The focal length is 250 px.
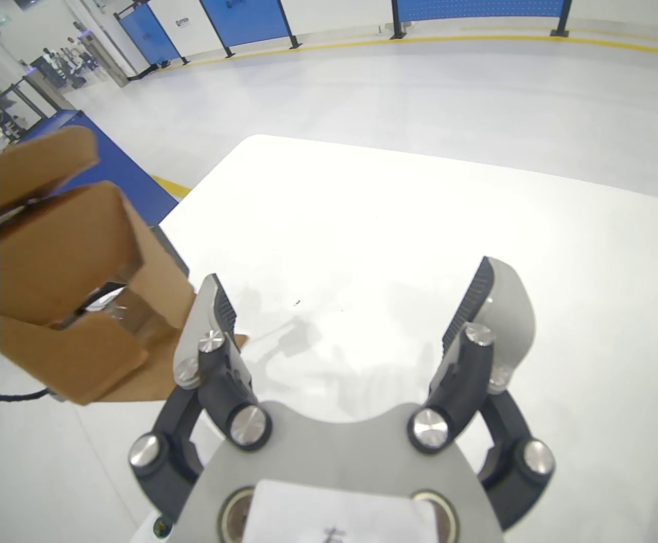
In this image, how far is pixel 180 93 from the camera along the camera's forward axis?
3307mm

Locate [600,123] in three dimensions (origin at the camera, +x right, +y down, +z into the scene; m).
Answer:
(1.479, -0.766, 1.328)

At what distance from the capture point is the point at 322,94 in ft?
7.240

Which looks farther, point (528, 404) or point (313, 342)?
point (313, 342)

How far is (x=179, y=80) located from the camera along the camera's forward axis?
3.686 meters

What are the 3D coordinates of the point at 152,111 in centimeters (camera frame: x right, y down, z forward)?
(-267.4, -204.4, 321.4)

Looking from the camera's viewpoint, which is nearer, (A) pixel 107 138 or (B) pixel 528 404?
(B) pixel 528 404

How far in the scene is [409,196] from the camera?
467 mm

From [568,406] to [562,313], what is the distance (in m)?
0.111

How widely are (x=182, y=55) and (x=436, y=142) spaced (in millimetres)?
5017

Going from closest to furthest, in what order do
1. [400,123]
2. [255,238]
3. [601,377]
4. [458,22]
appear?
[601,377]
[255,238]
[400,123]
[458,22]

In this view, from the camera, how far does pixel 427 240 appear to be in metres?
0.408

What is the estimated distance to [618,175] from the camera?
1147 mm

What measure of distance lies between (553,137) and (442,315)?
164.7 cm

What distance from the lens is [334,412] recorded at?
0.999 feet

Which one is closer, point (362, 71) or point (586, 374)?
point (586, 374)

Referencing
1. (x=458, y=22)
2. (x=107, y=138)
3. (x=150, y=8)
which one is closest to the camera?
(x=107, y=138)

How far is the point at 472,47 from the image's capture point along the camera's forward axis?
2086mm

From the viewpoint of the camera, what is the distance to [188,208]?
61.3 centimetres

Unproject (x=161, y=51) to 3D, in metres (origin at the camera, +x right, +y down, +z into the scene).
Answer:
(-3.229, -3.651, 3.951)

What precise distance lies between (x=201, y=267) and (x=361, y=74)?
2.497m

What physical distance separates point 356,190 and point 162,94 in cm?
474.5

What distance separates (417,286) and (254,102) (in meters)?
2.863
